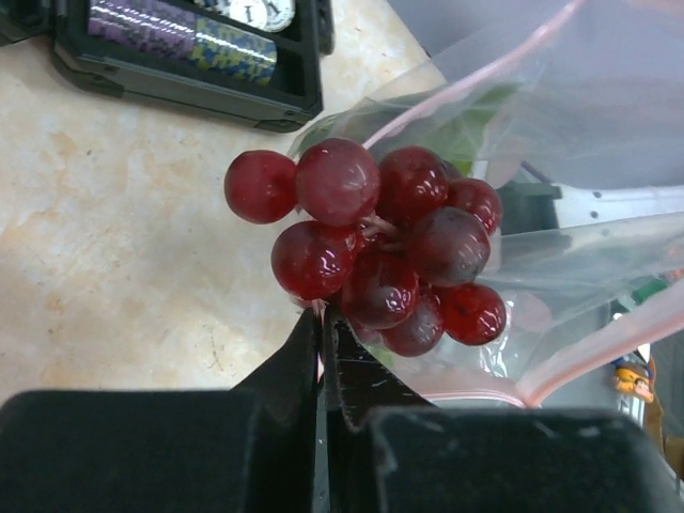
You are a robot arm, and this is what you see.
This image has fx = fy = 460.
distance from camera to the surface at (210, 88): 34 centimetres.
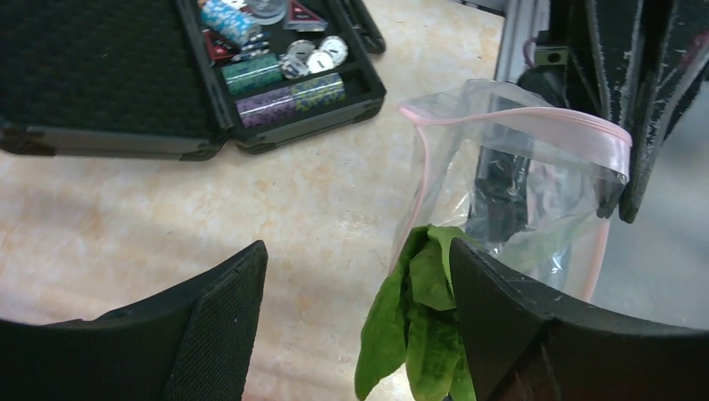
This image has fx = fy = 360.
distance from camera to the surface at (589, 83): 16 centimetres.
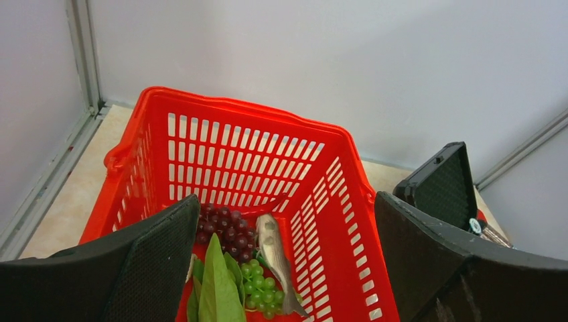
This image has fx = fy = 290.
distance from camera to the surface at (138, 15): 56 centimetres.
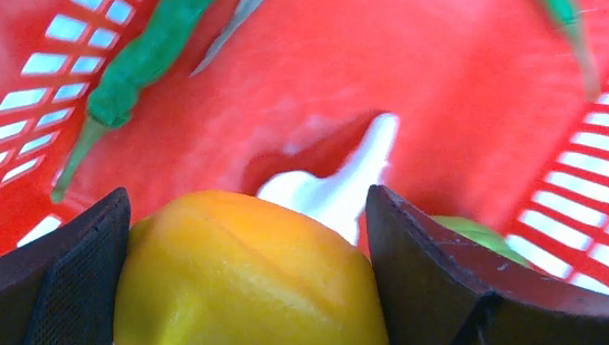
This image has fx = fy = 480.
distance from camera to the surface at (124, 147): 25 centimetres.
